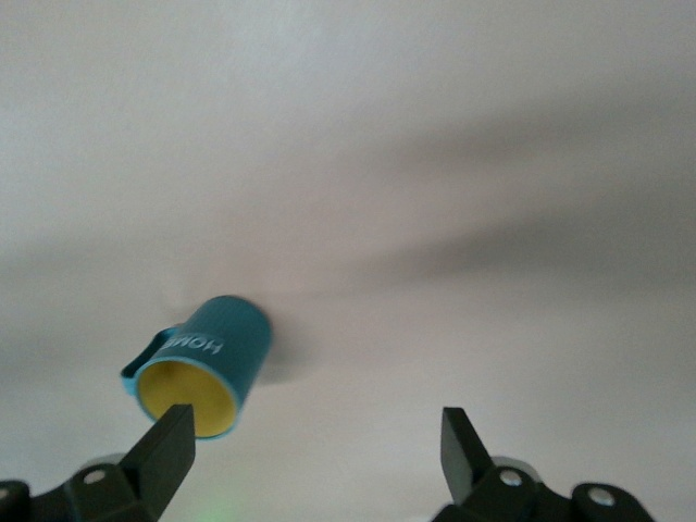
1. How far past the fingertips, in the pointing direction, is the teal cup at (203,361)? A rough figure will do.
12 cm or so.
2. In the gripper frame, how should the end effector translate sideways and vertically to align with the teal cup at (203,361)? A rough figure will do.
Move the gripper 9 cm left and 2 cm down.
